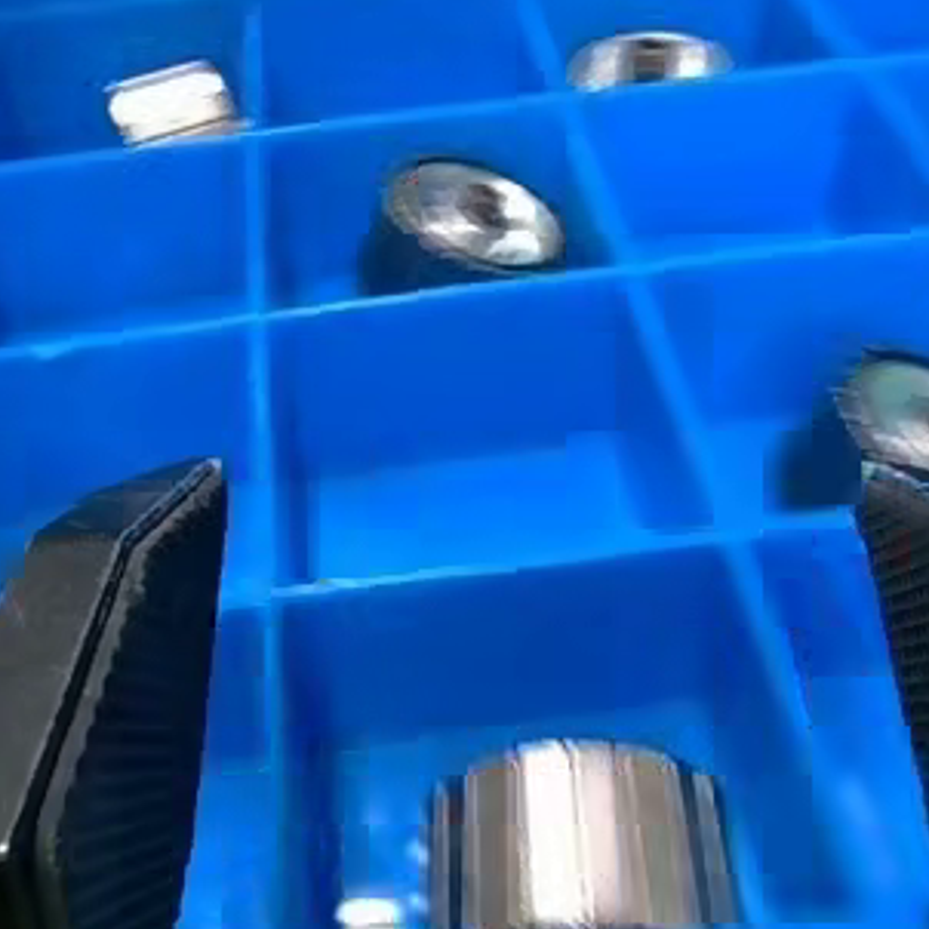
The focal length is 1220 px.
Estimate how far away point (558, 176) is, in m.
0.208
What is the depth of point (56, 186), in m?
0.202
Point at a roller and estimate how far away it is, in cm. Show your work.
Position in the image: (582, 847)
Endpoints: (428, 864), (724, 825)
Apparent size = √((724 - 428)² + (864 - 825)²) = 299 px
Actual size ≈ 3.1 cm
Distance from the camera = focal length × actual size / apparent size = 1220 × 3.1 / 299 = 12.6 cm
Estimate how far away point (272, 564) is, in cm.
14.5
